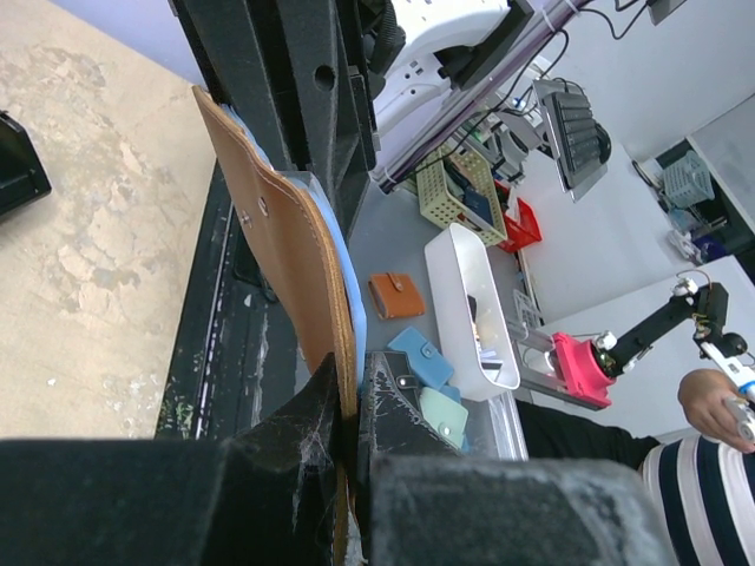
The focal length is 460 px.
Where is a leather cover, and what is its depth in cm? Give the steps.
Pixel: (428, 364)
Endpoints: (399, 334), (446, 382)
Size in pixels = √((446 − 399)² + (382 − 334)²) = 67 px
Physical size ≈ 10.5 cm
Depth = focal length × physical size ÷ size in pixels = 460 × 10.5 ÷ 67 = 72.1 cm
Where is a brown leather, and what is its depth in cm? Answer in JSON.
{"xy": [396, 297], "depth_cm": 76.7}
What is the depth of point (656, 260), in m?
2.52
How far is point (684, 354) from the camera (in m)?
2.11
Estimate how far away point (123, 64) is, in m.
0.66
